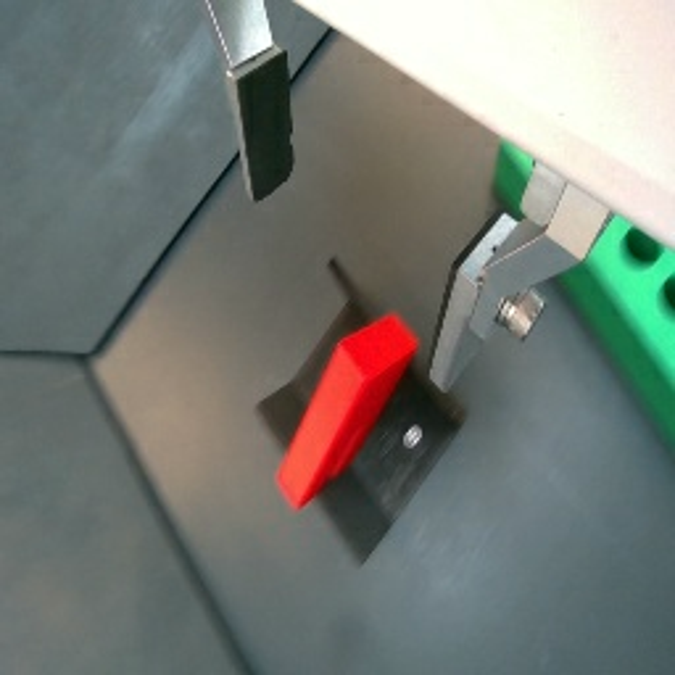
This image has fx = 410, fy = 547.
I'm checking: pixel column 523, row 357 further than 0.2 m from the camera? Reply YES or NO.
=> YES
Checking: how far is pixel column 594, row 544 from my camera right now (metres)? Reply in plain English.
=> Pixel column 594, row 544 is at a depth of 0.282 m.
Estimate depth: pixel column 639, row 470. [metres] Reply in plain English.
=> The estimated depth of pixel column 639, row 470 from the camera is 0.282 m.
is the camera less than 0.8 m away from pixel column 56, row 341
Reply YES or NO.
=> YES
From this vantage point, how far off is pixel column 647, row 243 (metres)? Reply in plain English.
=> Along the camera's viewing axis, pixel column 647, row 243 is 0.272 m out.
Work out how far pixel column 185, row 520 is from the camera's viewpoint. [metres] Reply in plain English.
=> From the viewpoint of this photo, pixel column 185, row 520 is 0.362 m away.
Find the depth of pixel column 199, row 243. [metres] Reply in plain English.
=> Pixel column 199, row 243 is at a depth of 0.407 m.
